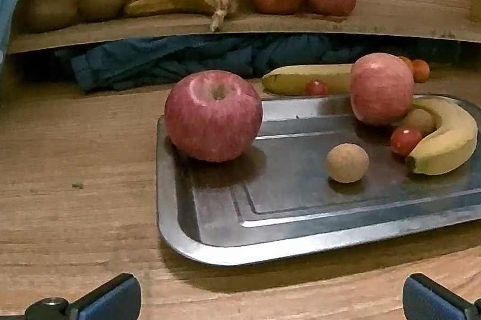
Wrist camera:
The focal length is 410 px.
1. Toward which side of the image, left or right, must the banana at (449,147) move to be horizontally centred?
left
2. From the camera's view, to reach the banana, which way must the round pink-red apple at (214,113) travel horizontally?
right
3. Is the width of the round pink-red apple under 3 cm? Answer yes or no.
No.
